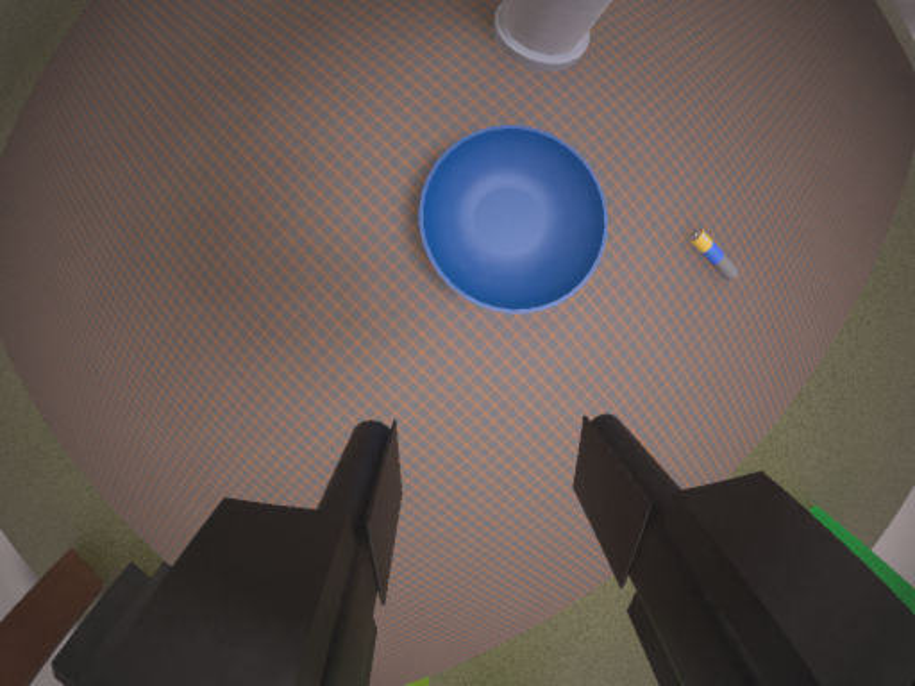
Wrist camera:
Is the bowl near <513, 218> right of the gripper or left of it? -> right
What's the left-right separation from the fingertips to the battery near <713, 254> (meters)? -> right by 0.250
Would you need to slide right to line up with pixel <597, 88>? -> yes
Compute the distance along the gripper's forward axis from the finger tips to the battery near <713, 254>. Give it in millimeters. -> 231
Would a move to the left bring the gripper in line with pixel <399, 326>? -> yes
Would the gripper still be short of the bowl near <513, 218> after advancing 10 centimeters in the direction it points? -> yes
